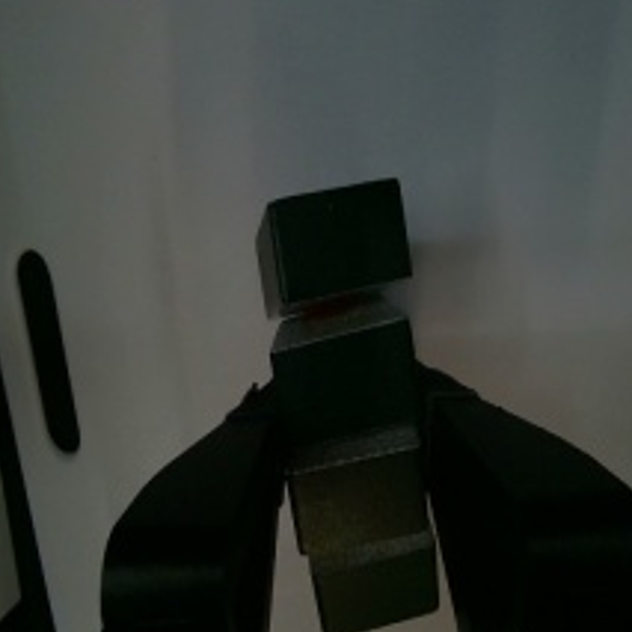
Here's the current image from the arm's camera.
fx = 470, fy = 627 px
Prompt: How do the board located at x=446, y=78 and point x=301, y=253 compare, which is closer to the camera?
Response: Point x=301, y=253.

Prompt: Find the distance between the dark blocks located at x=339, y=256 and point x=155, y=268. In centimeters, please.
Response: Approx. 12cm.

Prompt: Find the real distance, not the image one, between the board located at x=446, y=78 and point x=606, y=390. In centimeters, please.
Response: Approx. 11cm.

Prompt: What's the range from the camera to point x=158, y=502 in centimeters?
Response: Approx. 8cm.

